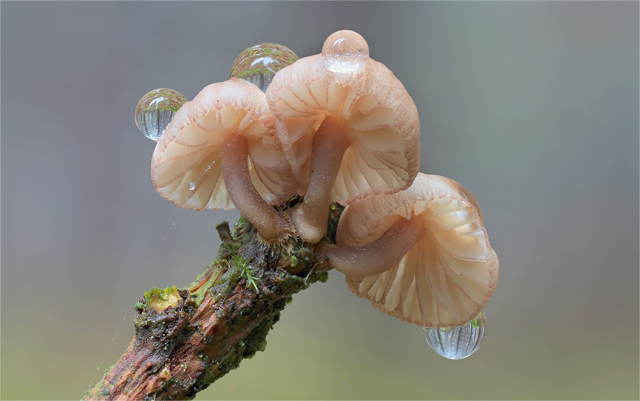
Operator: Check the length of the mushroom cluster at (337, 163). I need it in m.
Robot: About 0.018 meters.
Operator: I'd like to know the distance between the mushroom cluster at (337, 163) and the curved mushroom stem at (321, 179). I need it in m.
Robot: About 0.001 meters.
